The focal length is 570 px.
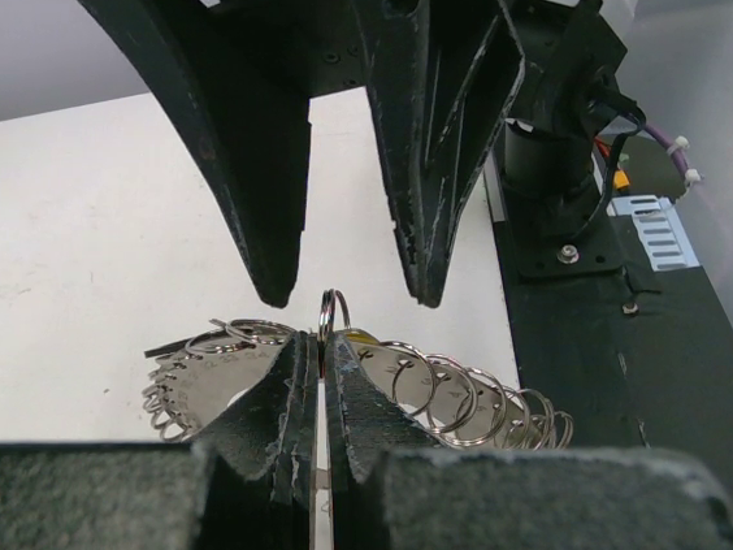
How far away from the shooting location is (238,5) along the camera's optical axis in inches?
6.32

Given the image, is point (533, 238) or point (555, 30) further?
point (533, 238)

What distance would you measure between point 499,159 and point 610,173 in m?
0.089

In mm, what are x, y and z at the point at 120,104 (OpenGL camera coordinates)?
(-294, 203, -653)

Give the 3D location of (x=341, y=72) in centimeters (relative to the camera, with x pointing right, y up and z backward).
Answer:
(-0.9, 6.8, -18.8)

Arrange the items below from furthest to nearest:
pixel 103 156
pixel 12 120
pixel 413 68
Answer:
1. pixel 12 120
2. pixel 103 156
3. pixel 413 68

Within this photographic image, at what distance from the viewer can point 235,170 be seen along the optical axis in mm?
164

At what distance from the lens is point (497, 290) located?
0.401 meters

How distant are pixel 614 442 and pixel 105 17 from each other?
319 millimetres

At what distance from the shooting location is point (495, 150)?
476 millimetres

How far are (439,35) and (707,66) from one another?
0.471 m

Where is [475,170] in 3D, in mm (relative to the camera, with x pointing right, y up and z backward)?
(31, 30, -164)

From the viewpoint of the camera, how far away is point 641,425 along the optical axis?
1.074 feet

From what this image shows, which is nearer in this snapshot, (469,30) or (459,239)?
(469,30)

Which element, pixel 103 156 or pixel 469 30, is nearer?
pixel 469 30

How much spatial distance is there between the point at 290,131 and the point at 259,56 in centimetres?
2.6

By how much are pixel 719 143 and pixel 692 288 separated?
0.485 feet

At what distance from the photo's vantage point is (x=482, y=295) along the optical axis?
400mm

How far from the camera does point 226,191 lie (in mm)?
163

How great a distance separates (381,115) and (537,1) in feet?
0.873

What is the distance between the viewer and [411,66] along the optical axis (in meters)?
0.126

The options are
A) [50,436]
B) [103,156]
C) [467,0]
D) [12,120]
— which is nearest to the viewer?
[467,0]

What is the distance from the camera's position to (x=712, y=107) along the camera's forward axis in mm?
480
